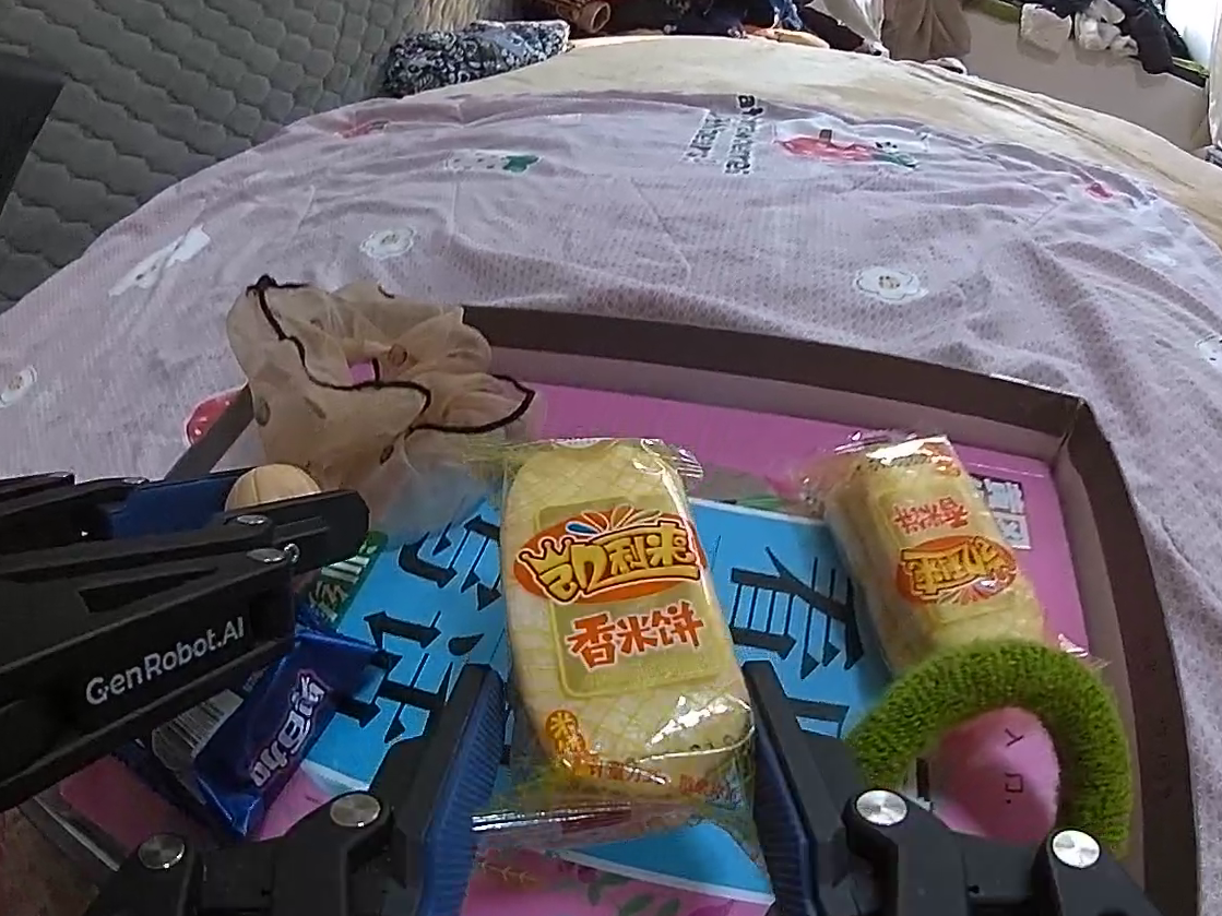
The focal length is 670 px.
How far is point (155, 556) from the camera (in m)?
0.098
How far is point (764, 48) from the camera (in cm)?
103.2
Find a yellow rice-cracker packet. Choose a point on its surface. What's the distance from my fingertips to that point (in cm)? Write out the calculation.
Where the fingertips would meet: at (626, 692), depth ≈ 12.9 cm
Yellow rice-cracker packet: at (617, 619), depth ≈ 11.4 cm
Ahead = object depth − fingertip depth = 11.4 − 12.9 = -1.5 cm
Right of the fingertips ≈ -0.2 cm
Down from the fingertips ≈ -1.7 cm
Straight-line distance = √(ahead² + right² + down²) = √((-1.5)² + (-0.2)² + (-1.7)²) = 2.3 cm
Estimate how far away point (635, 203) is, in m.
0.360
